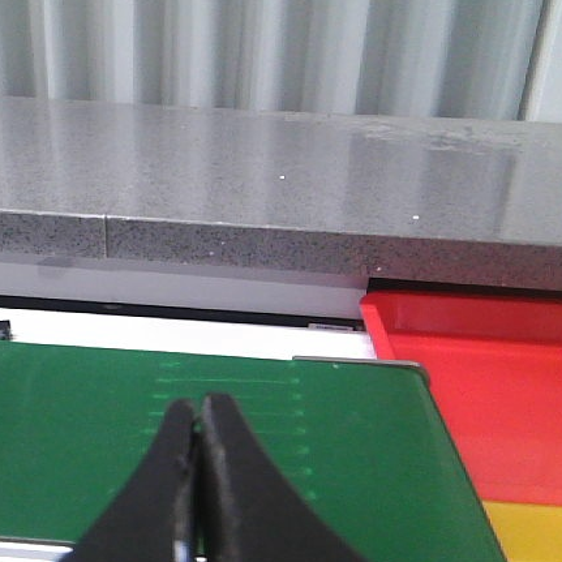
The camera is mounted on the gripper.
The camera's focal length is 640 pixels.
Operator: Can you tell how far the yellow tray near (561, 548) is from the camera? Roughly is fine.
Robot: It's about 334 mm away.
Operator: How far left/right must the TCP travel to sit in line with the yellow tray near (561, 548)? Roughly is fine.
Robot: I'd say 184 mm right.
